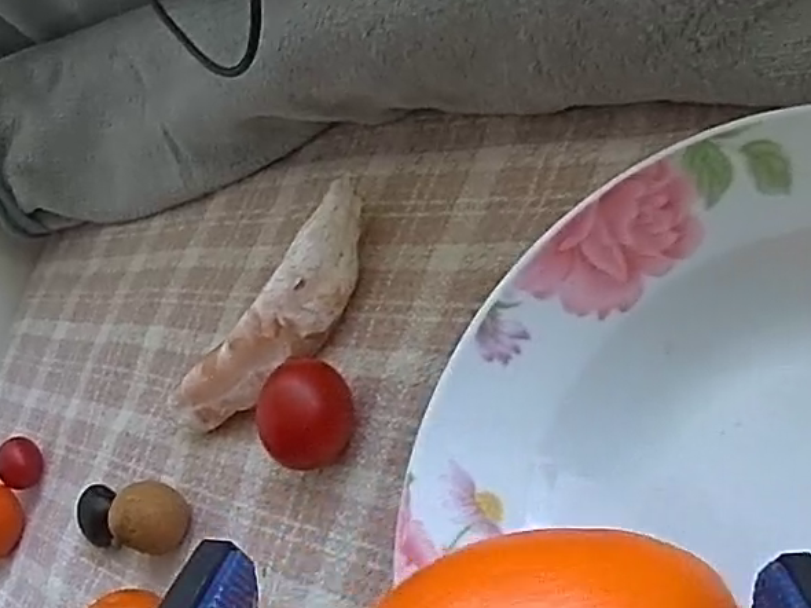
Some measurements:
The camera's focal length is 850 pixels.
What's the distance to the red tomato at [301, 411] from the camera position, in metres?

0.246 m

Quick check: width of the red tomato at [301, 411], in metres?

0.031 m

